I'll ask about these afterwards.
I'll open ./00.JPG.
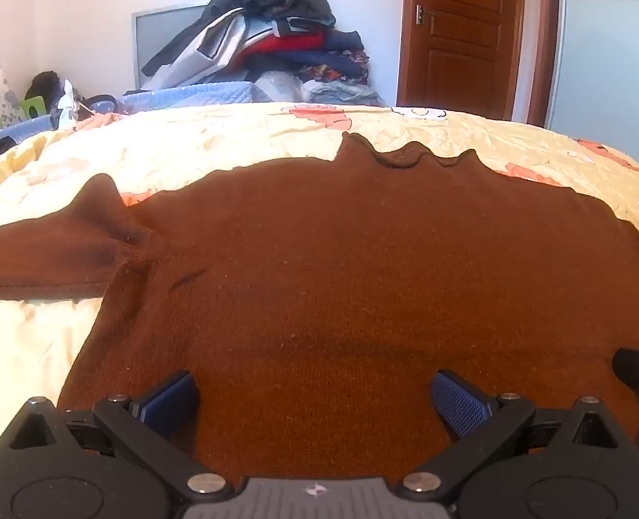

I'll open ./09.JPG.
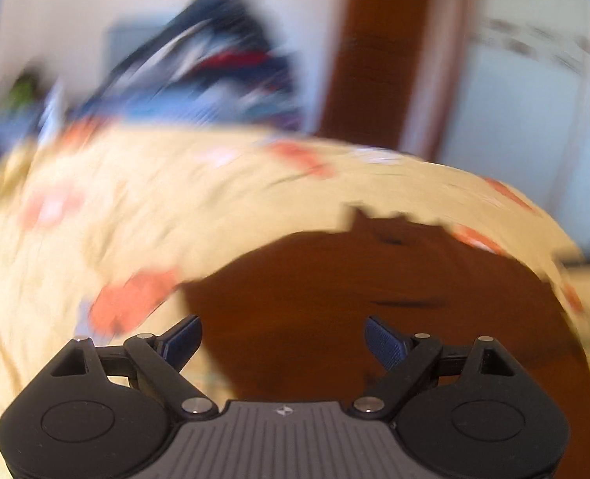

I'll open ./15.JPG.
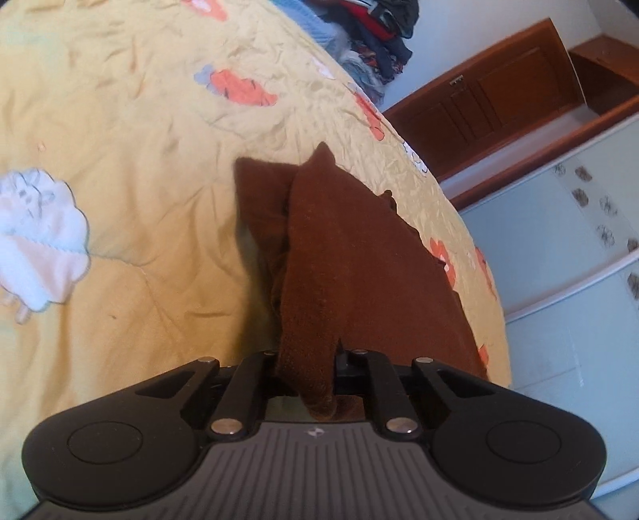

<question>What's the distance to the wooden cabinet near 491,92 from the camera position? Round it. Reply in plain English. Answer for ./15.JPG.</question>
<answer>Depth: 73 inches.</answer>
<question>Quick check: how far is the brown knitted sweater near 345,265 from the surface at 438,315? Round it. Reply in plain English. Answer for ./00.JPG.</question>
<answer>Just about 2 inches.</answer>
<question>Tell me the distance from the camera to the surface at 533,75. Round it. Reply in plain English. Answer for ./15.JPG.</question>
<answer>Roughly 64 inches from the viewpoint.</answer>
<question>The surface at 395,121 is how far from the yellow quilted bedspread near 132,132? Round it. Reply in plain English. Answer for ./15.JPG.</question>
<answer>Around 98 inches.</answer>
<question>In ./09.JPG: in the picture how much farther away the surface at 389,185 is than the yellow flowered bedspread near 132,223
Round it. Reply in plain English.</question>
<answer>by 8 inches</answer>
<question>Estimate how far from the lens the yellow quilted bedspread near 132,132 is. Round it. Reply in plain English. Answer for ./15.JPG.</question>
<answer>Depth: 6 inches.</answer>
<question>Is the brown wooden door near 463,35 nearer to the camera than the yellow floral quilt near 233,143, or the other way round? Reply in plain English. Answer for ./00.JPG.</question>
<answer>The nearer one is the yellow floral quilt.</answer>
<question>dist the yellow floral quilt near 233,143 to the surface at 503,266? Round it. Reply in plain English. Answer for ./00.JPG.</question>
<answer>I get 13 inches.</answer>
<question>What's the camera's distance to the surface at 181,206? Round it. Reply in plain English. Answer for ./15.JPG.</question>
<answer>That's 6 inches.</answer>
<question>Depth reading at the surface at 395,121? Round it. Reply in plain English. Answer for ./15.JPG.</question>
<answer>The surface at 395,121 sits about 88 inches away.</answer>
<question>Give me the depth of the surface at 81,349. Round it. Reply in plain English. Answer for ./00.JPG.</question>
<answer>Its depth is about 6 inches.</answer>
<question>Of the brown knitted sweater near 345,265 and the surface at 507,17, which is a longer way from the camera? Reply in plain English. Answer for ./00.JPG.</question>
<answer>I think the surface at 507,17.</answer>
